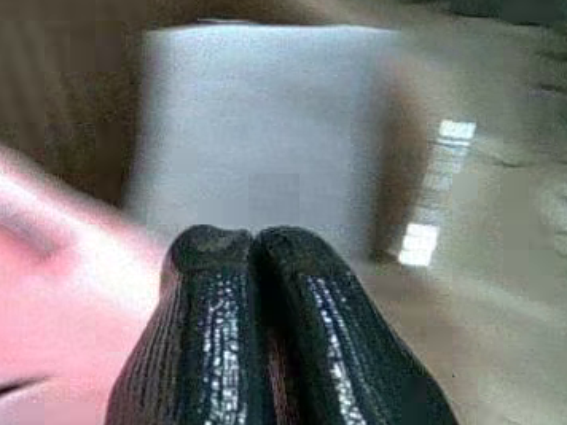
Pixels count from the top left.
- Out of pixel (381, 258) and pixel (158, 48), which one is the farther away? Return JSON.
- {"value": "pixel (381, 258)"}
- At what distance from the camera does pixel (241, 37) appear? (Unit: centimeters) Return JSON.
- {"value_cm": 71.3}
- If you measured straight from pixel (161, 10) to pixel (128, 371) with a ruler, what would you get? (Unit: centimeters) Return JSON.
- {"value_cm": 79.8}
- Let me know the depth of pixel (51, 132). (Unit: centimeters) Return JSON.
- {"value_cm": 75.0}
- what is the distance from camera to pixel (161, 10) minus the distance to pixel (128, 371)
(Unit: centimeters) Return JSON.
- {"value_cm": 73.5}
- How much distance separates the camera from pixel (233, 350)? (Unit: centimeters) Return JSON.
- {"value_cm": 6.6}
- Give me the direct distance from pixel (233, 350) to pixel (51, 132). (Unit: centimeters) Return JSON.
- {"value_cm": 74.5}
